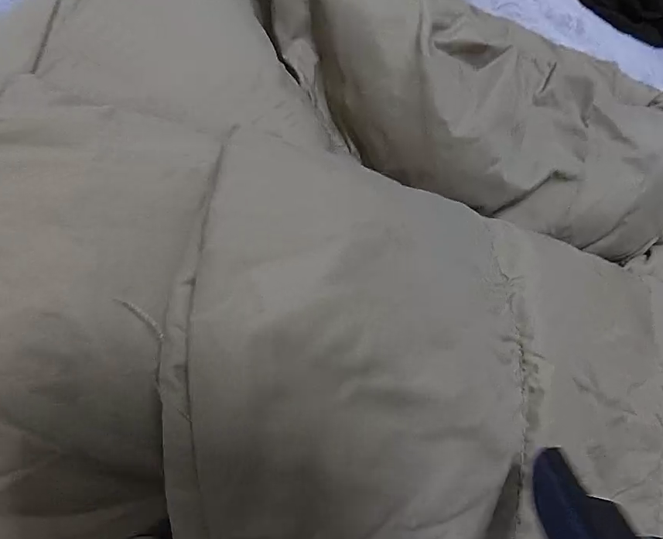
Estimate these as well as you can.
- How far is the surface at (632, 60) beyond the surface at (504, 37) as seen from the camera? Reply in plain English.
- Taking the surface at (504, 37) as the reference, the surface at (632, 60) is farther away by 20.4 cm.
- What's the 3D distance the surface at (254, 425) to the surface at (45, 112)? Reply in plain English.
- The actual distance between the surface at (254, 425) and the surface at (45, 112) is close to 8.9 cm.
- Give me the depth of the surface at (45, 112). Reply in plain English.
- From where the picture was taken, the surface at (45, 112) is about 9.8 cm away.
